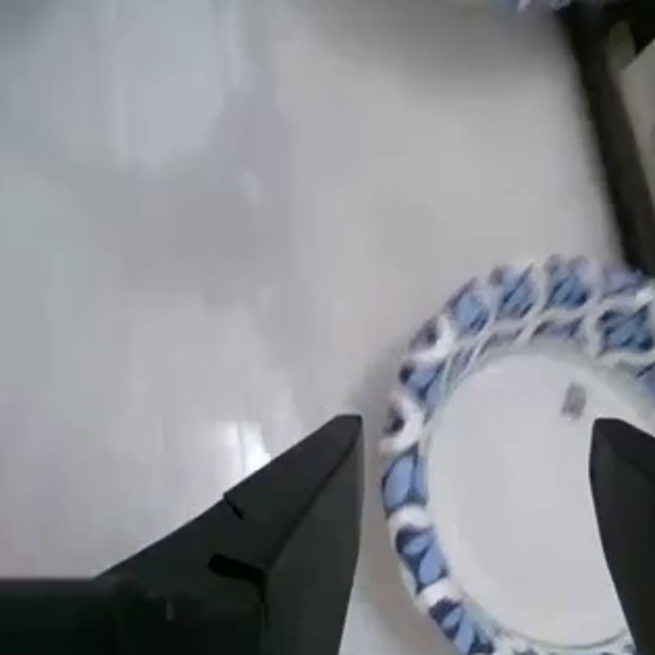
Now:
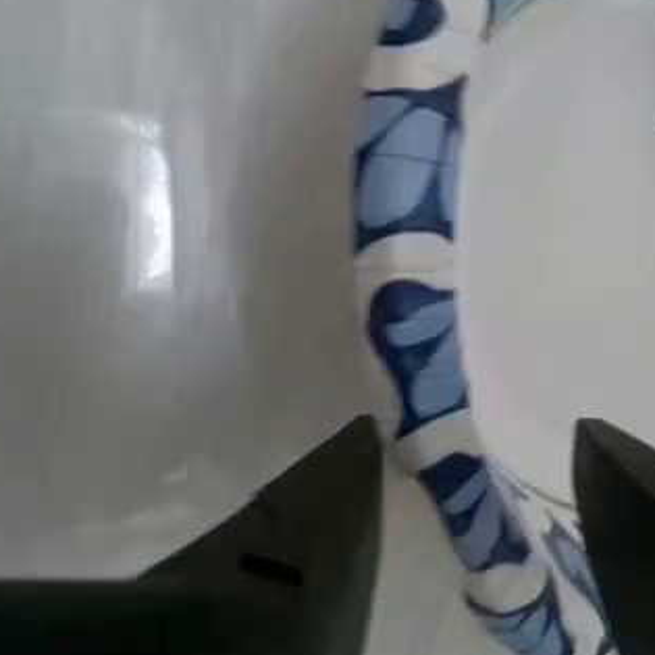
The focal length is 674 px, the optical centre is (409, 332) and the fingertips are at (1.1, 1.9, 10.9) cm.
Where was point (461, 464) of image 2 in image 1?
[447, 603]
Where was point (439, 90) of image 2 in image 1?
[410, 447]
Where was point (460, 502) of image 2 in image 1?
[449, 622]
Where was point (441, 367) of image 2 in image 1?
[429, 563]
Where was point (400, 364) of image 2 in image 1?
[412, 562]
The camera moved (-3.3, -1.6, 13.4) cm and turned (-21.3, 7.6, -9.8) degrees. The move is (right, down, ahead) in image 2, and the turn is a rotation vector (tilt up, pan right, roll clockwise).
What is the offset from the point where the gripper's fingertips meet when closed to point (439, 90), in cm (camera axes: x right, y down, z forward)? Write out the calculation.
Match in image 1: (410, 447)
Lens distortion: small
Without the rotation = (410, 447) rotated by (21.3, -7.6, 9.8) degrees = (321, 185)
Parallax in x = 321 - 439 = -118 px
Pixels from centre = 321 - 409 = -88 px
Depth = (focal length * move right - pixels from centre * move ahead) / parallax = (674 * (-3.3) - (-88) * 13.4) / (-118) = (-2224.2 - (-1179.2)) / (-118) = -1045 / (-118) = 8.9 cm
Right of the camera = (x - centre x) * depth / focal length = (439 - 409) * 8.9 / 674 = 0.4 cm
Down from the camera = (y - centre y) * depth / focal length = (90 - 332) * 8.9 / 674 = -3.2 cm
Offset = (right, down, depth) - fingertips = (0.4, -3.2, 8.9) - (1.1, 1.9, 10.9) = (-0.7, -5.1, -2.0) cm
Between the fingers? no
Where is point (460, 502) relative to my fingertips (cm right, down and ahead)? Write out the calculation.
Match in image 1: (449, 622)
Lens distortion: small
Without the rotation = (449, 622) rotated by (21.3, -7.6, 9.8) degrees = (334, 352)
Parallax in y = 352 - 502 = -150 px
Pixels from centre = 352 - 332 = 20 px
Depth = (focal length * move down - pixels from centre * move ahead) / parallax = (674 * (-1.6) - 20 * 13.4) / (-150) = (-1078.4 - 268) / (-150) = -1346.4 / (-150) = 9.0 cm
Right of the camera = (x - centre x) * depth / focal length = (460 - 409) * 9.0 / 674 = 0.7 cm
Down from the camera = (y - centre y) * depth / focal length = (502 - 332) * 9.0 / 674 = 2.3 cm
Offset = (right, down, depth) - fingertips = (0.7, 2.3, 9.0) - (1.1, 1.9, 10.9) = (-0.4, 0.4, -1.9) cm
Between the fingers? yes
